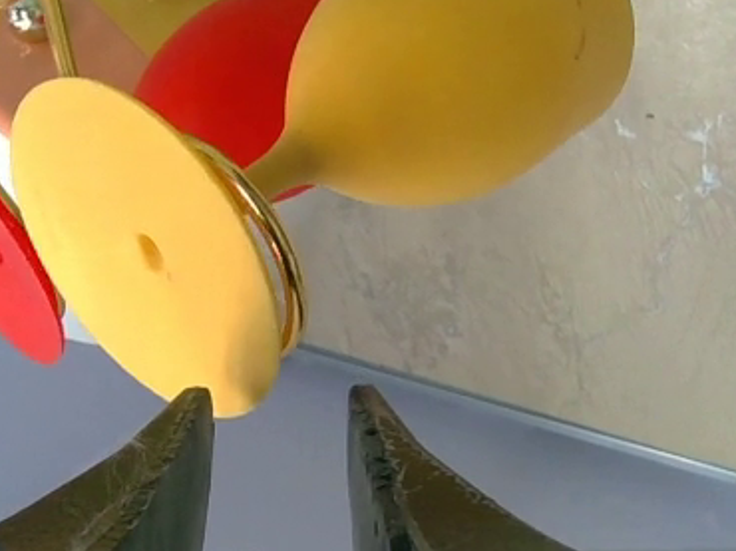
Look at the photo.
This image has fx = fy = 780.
The side of the gripper that the disc at (x=146, y=247) is on is the left.
The along-axis distance from the fingertips to the disc at (x=146, y=247) works out to 0.03 m.
